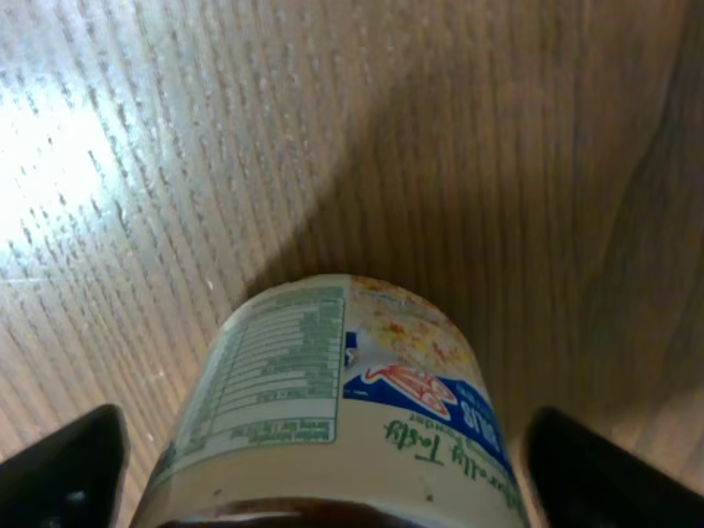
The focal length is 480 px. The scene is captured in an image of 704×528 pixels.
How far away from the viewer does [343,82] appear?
0.089 metres

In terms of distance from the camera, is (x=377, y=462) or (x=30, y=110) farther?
(x=30, y=110)

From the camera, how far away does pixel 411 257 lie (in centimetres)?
10.6

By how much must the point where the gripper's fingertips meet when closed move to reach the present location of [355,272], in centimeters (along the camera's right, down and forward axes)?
(0.8, -3.2, 1.4)

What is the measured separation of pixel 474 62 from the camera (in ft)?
0.286

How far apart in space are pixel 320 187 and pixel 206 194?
0.96 inches

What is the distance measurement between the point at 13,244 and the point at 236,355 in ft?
0.212

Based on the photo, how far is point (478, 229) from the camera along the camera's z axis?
10.3cm

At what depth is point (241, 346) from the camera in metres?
0.089

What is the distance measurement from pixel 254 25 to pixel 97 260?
0.064 m

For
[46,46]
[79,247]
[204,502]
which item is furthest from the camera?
[79,247]

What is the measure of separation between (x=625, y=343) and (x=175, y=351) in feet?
0.364

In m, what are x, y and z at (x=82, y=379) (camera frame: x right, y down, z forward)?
(-0.074, 0.032, 0.126)

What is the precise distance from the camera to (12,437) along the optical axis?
0.456ft

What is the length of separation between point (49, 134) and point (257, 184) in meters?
0.044

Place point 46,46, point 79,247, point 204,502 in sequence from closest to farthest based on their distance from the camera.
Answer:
point 204,502 → point 46,46 → point 79,247

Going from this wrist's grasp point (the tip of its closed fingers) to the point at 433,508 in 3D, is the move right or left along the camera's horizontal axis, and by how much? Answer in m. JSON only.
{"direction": "right", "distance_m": 0.017}

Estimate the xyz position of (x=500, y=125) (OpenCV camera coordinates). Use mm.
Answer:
(28, -26, 93)

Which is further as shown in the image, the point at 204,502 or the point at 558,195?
the point at 558,195

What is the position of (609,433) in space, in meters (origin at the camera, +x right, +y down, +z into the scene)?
(0.069, 0.045, 0.131)

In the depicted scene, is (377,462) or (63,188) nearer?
(377,462)

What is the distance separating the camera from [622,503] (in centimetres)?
6.8

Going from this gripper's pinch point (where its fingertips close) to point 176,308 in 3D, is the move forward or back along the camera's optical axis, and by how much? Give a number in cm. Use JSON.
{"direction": "forward", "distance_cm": 2.0}

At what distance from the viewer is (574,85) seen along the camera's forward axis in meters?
0.089

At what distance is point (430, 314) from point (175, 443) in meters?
0.056

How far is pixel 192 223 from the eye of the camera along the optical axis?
103 millimetres

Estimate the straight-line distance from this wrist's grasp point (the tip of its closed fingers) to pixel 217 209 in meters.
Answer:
0.051
